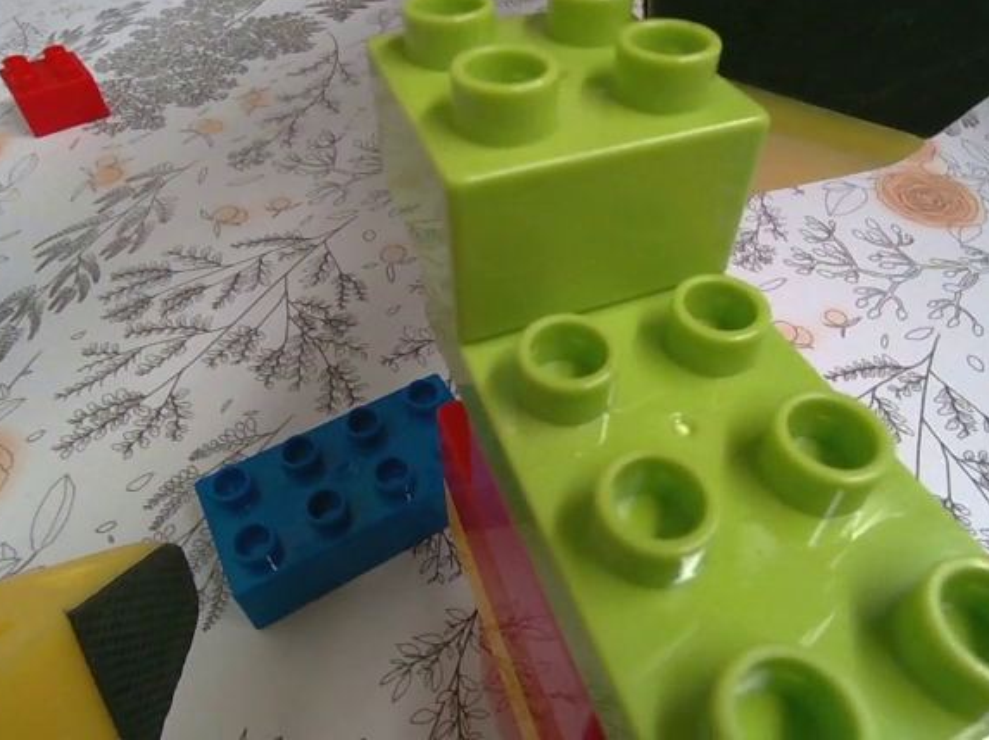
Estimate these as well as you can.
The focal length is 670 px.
Prompt: the green brick near (x=570, y=149) relative to the jaws, all three axes please
Answer in millimeters.
Response: 4 mm right, 60 mm up and 11 mm back

Prompt: So how far away from us is the blue brick near (x=344, y=497) in this picture in millimeters?
Response: 146 mm

Prompt: If the gripper were to line up with the blue brick near (x=344, y=497), would it shift left or right?
Response: Left

